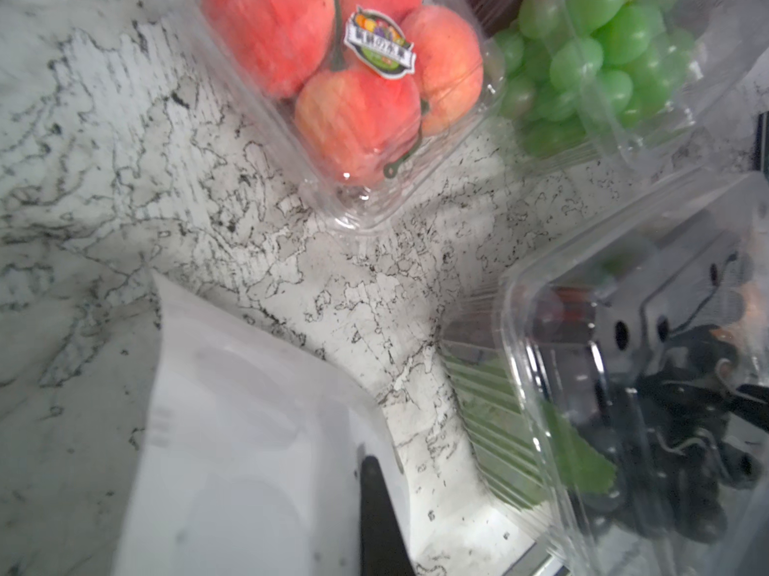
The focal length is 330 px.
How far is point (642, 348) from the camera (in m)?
0.097
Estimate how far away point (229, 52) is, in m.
0.093
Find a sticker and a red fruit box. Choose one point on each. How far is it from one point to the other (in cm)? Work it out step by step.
Sticker: at (376, 41), depth ≈ 10.0 cm
Red fruit box: at (363, 72), depth ≈ 9.8 cm
Gap across the image ≈ 1.1 cm
Depth gap = 10.0 - 9.8 = 0.2 cm
Distance = √(gap across the image² + depth gap²) = √(1.1² + 0.2²) = 1.1 cm
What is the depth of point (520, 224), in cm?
18.2
